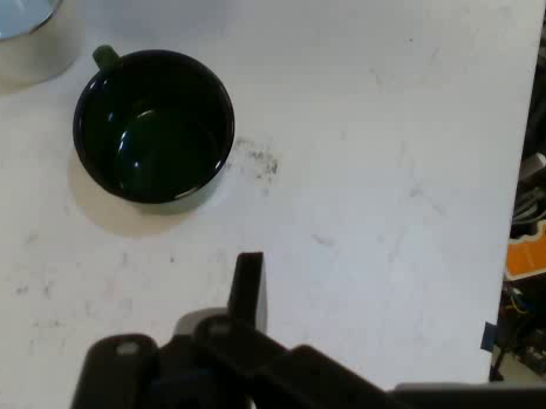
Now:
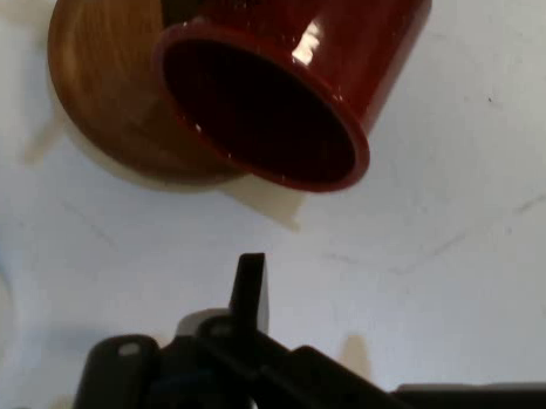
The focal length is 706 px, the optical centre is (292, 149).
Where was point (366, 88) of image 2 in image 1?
out of view
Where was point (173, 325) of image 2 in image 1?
[193, 18]
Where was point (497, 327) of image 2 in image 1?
out of view
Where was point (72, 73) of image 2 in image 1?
out of view
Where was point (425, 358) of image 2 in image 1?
[364, 22]
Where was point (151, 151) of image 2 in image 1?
out of view
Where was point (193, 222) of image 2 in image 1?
out of view
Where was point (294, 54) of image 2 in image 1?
out of view
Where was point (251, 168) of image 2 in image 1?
out of view
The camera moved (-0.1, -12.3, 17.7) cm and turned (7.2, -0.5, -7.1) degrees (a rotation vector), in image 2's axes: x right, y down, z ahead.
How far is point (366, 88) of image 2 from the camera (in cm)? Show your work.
In image 1: out of view, so can't triangulate
Depth: about 27.0 cm
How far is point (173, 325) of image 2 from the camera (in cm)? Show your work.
In image 1: (193, 18)
Lens distortion: small
With the camera's turn undone = (193, 18) rotated by (-7.2, 0.5, 7.1) degrees = (212, 97)
Parallax in y = 97 - 325 = -228 px
Pixels from centre = 97 - 149 = -52 px
Depth = (focal length * move down - pixels from centre * move ahead) / parallax = (706 * (-12.3) - (-52) * 17.7) / (-228) = (-8683.8 - (-920.4)) / (-228) = -7763.4 / (-228) = 34.0 cm
